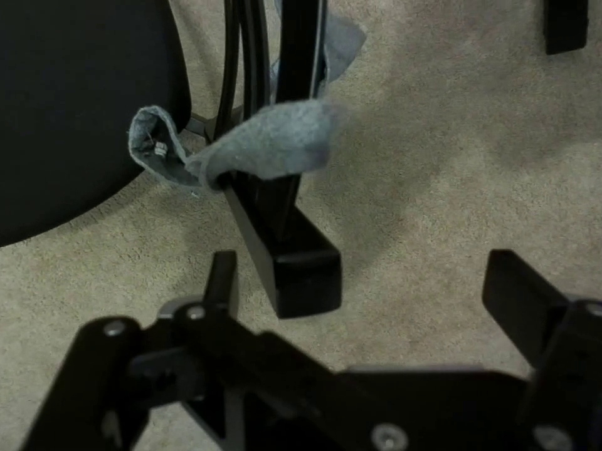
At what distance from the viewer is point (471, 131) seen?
3.534 ft

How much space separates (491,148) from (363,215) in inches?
13.08

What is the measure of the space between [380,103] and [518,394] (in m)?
1.009

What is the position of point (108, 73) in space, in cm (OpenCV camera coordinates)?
(-22.6, -17.9, 52.9)

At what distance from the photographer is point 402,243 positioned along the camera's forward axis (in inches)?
45.83

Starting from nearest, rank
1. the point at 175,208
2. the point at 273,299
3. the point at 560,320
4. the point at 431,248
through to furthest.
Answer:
the point at 560,320
the point at 273,299
the point at 175,208
the point at 431,248

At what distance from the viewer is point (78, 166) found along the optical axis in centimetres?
56.9

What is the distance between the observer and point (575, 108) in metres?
1.072

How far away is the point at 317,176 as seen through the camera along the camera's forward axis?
3.601 feet

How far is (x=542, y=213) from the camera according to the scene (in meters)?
1.156

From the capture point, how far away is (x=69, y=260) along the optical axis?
111.4 centimetres

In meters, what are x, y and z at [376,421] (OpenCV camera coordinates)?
(0.012, 0.031, 0.073)

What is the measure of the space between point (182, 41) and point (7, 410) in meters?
1.109

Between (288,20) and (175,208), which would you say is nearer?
(288,20)

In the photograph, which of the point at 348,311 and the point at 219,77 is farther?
the point at 348,311

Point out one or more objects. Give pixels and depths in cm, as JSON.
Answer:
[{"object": "gray strap", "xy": [276, 141], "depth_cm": 16.6}, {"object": "black seat", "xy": [18, 118], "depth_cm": 53.4}]

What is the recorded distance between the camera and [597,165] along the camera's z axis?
3.678 ft

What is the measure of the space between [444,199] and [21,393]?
124.0cm
